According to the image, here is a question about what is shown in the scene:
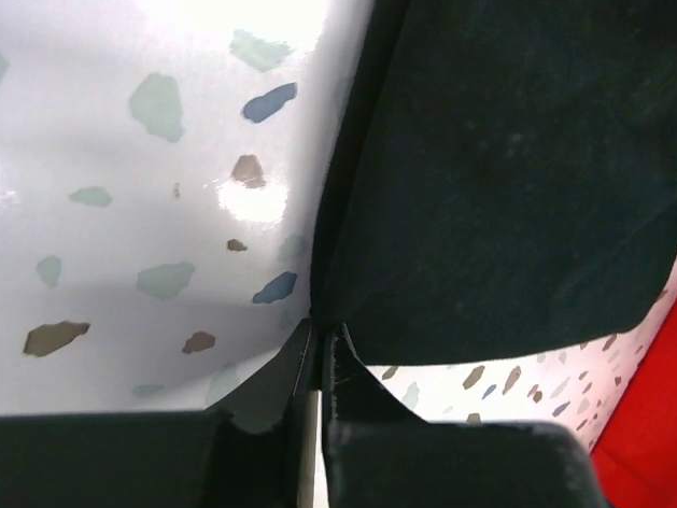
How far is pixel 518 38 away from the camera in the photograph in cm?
13.6

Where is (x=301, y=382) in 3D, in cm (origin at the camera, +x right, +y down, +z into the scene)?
(-0.8, 2.9, 9.3)

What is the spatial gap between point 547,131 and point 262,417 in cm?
15.1

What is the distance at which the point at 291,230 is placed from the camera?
0.431 ft

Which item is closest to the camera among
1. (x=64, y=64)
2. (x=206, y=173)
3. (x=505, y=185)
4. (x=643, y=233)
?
(x=64, y=64)

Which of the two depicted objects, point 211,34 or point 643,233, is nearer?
point 211,34

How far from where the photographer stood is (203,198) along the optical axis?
114 mm

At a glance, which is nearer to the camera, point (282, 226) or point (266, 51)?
point (266, 51)

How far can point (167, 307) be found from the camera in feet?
0.399

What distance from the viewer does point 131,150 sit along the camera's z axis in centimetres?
10.1

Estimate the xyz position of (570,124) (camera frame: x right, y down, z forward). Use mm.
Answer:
(93, -52, 165)

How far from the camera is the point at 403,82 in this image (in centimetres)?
12.6

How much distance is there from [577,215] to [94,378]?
201 mm

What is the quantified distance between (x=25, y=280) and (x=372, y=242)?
98 millimetres

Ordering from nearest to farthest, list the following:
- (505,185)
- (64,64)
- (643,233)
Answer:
(64,64), (505,185), (643,233)

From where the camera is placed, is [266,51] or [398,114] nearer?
[266,51]

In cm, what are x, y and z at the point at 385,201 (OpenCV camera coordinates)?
(1.6, -1.7, 14.1)

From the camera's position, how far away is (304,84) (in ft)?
0.375

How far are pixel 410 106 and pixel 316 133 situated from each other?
32 mm

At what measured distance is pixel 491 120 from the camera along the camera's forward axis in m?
0.146

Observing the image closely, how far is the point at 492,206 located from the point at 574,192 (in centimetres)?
4.8

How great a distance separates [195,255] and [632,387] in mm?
396

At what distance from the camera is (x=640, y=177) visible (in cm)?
20.0
